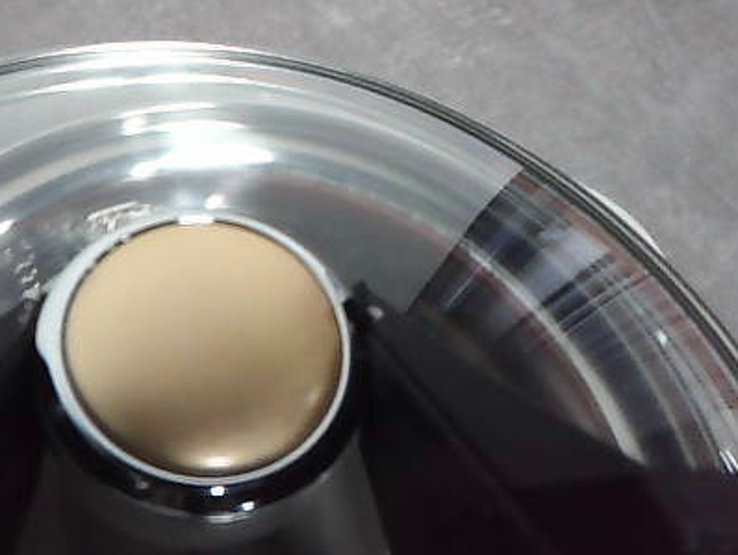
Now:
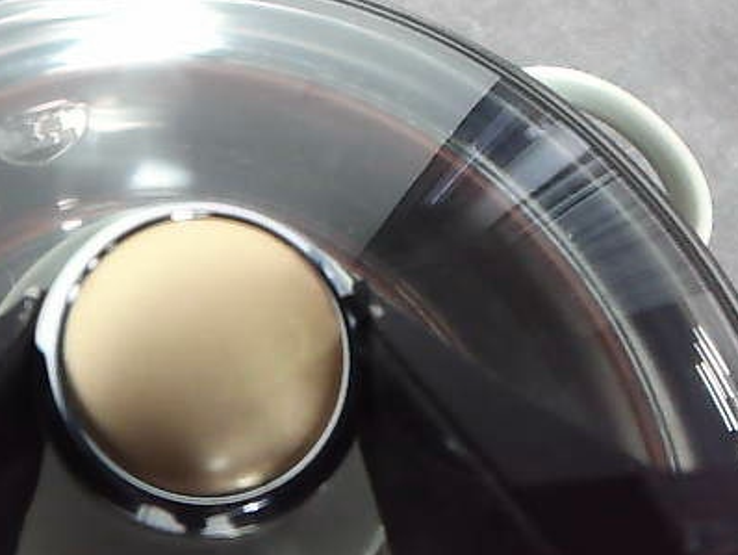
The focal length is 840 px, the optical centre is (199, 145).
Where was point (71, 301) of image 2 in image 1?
moved
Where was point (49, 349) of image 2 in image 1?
moved
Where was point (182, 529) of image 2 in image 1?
moved
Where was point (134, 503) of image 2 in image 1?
moved
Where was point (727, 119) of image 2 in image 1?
[713, 216]
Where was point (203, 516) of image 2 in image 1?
moved
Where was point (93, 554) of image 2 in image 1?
moved
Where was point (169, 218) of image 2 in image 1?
moved
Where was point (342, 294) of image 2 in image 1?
on the gripper
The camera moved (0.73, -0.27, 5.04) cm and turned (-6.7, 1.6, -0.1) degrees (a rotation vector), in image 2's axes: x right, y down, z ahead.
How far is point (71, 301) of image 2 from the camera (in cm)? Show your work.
Same point in image 1: it moved, so can't triangulate
Depth by eye ≈ 11.2 cm
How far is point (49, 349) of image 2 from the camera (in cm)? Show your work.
Same point in image 1: it moved, so can't triangulate
Depth by eye ≈ 11.2 cm
